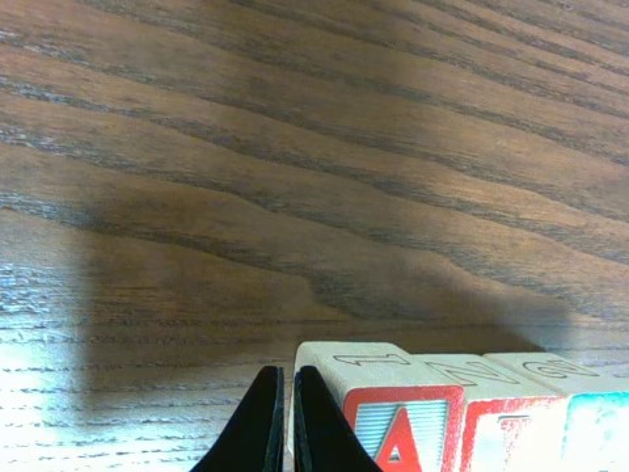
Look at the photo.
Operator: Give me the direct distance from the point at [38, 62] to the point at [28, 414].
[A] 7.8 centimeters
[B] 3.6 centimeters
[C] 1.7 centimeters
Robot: [A] 7.8 centimeters
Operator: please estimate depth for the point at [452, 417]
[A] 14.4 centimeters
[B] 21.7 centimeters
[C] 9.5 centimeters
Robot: [C] 9.5 centimeters
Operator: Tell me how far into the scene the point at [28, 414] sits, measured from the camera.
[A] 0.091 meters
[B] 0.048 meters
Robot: [A] 0.091 meters
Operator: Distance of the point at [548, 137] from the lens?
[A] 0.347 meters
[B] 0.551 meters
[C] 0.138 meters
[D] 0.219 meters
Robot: [C] 0.138 meters
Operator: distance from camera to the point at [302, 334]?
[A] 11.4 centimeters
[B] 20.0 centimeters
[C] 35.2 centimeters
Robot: [A] 11.4 centimeters
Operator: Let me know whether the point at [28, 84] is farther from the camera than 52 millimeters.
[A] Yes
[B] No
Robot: [A] Yes
